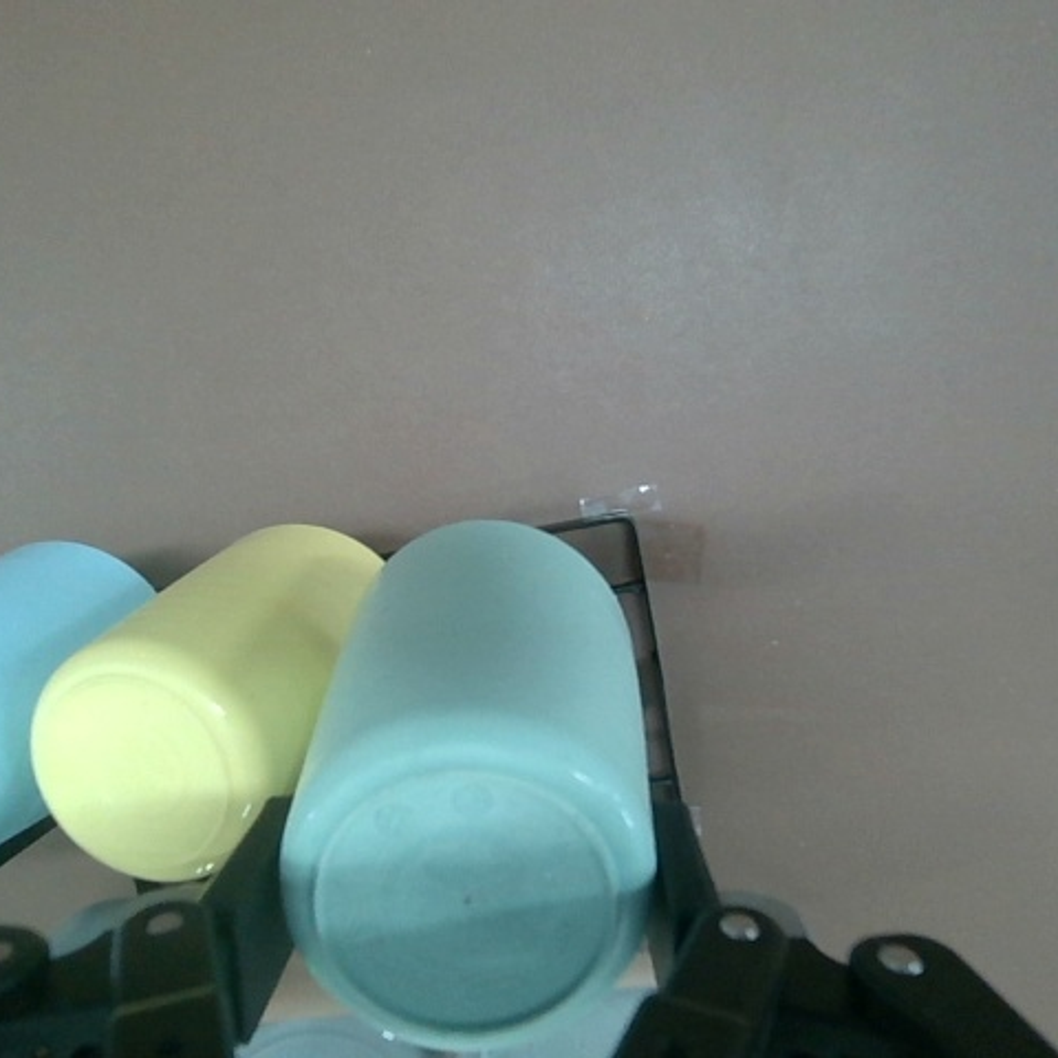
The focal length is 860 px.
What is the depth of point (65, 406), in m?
0.338
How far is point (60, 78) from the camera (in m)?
0.320
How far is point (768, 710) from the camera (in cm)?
33.7
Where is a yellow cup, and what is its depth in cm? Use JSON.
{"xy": [173, 726], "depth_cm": 18.3}
